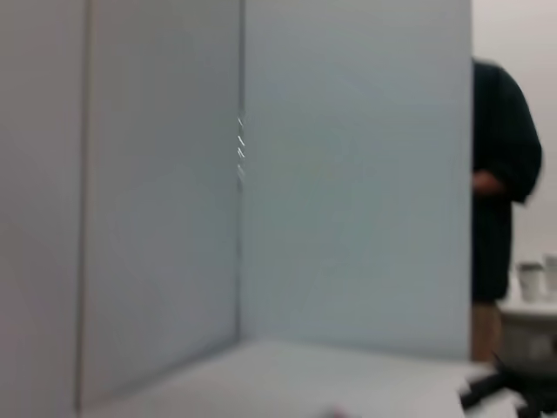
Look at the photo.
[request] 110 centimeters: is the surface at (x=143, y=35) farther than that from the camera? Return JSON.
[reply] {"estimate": false}
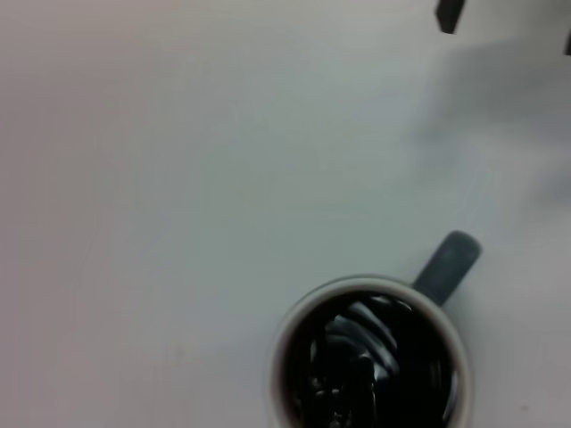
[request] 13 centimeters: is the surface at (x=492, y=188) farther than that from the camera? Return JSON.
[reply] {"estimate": true}
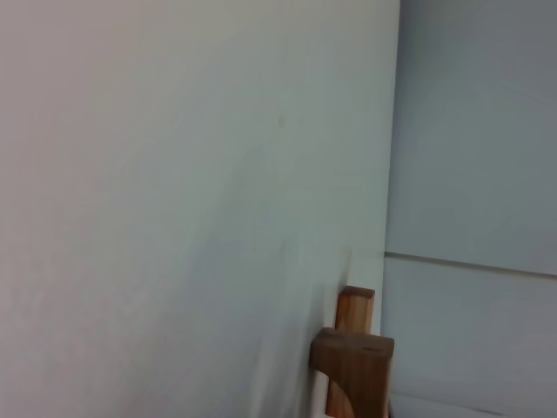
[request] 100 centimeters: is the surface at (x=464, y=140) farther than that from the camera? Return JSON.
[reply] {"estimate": false}
